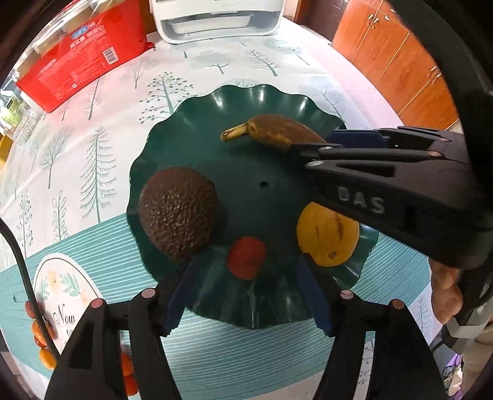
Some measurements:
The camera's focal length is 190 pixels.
If this photo were mirrored top-to-bottom, would the orange fruit at x=328, y=233 appear on the left or right of the brown avocado at x=178, y=215?
Answer:
Right.
After rotating the frame by 180°, which direction from the brown avocado at x=178, y=215, right or left, would you look to find the brown-spotted banana at x=274, y=129?
Answer:
Left.
Say someone nudges the orange fruit at x=328, y=233 straight away from the middle of the picture. Would it slide right or left?
Answer:
Right.
